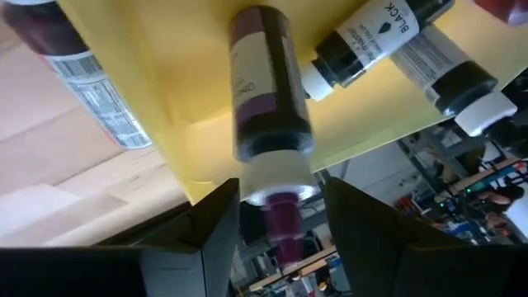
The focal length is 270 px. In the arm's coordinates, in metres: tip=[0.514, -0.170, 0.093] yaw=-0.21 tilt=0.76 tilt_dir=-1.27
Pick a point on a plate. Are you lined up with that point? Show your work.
Plate: pixel (166, 66)
Spot straight below the gripper: (210, 52)
Error right in the picture ≈ -0.026 m
Error up in the picture ≈ -0.001 m
Picture right, in the arm's axes = (cos(yaw), sin(yaw)) = (cos(-0.21), sin(-0.21)) = (0.978, -0.208)
Picture up, in the arm's axes = (-sin(yaw), cos(yaw)) = (0.208, 0.978)
Move = error right · picture right + error up · picture up = -0.026 · (0.978, -0.208) + (-0.001) · (0.208, 0.978) = (-0.026, 0.004) m
New position = tip + move = (0.514, -0.170) + (-0.026, 0.004) = (0.488, -0.166) m
Distance to move = √((-0.026)² + 0.004²) = 0.026 m
Lined up (within 0.02 m)? 0.026 ≥ 0.02, so no
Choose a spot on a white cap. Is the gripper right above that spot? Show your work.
White cap: pixel (279, 174)
Spot straight below the gripper: (210, 52)
Error right in the picture ≈ -0.003 m
Error up in the picture ≈ 0.011 m, after correcting for the viewing angle (in raw pixels, the point is below the landing spot)
Picture right, in the arm's axes = (cos(yaw), sin(yaw)) = (cos(-0.21), sin(-0.21)) = (0.978, -0.208)
Picture up, in the arm's axes = (-sin(yaw), cos(yaw)) = (0.208, 0.978)
Move = error right · picture right + error up · picture up = -0.003 · (0.978, -0.208) + 0.011 · (0.208, 0.978) = (-0.001, 0.011) m
New position = tip + move = (0.514, -0.170) + (-0.001, 0.011) = (0.513, -0.159) m
Distance to move = √((-0.001)² + 0.011²) = 0.011 m
Lined up (within 0.02 m)? 0.011 < 0.02, so yes
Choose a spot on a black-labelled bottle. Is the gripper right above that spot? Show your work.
Black-labelled bottle: pixel (371, 37)
Spot straight below the gripper: (210, 52)
Error right in the picture ≈ 0.089 m
Error up in the picture ≈ 0.004 m
Picture right, in the arm's axes = (cos(yaw), sin(yaw)) = (cos(-0.21), sin(-0.21)) = (0.978, -0.208)
Picture up, in the arm's axes = (-sin(yaw), cos(yaw)) = (0.208, 0.978)
Move = error right · picture right + error up · picture up = 0.089 · (0.978, -0.208) + 0.004 · (0.208, 0.978) = (0.088, -0.015) m
New position = tip + move = (0.514, -0.170) + (0.088, -0.015) = (0.602, -0.185) m
Distance to move = √(0.088² + (-0.015)²) = 0.089 m
Lined up (within 0.02 m)? 0.089 ≥ 0.02, so no
